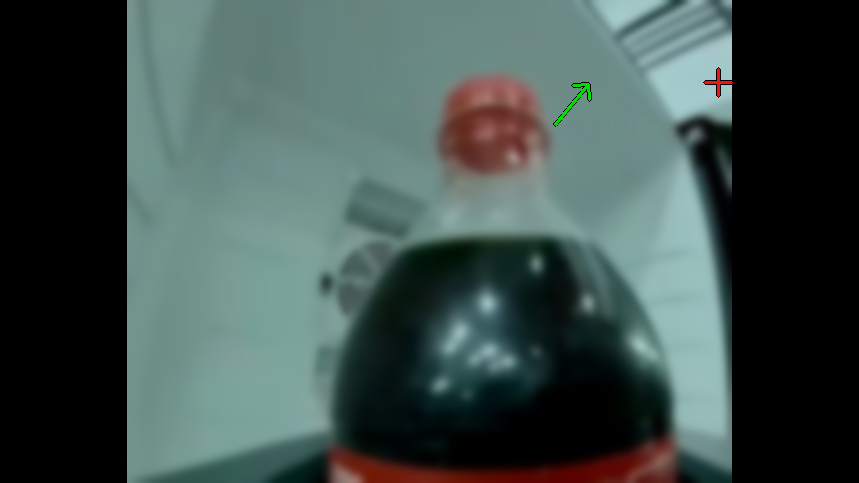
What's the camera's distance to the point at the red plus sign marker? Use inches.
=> 49.0 inches
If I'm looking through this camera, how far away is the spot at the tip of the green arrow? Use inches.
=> 8.0 inches
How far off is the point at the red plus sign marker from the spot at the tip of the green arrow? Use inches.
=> 81.6 inches
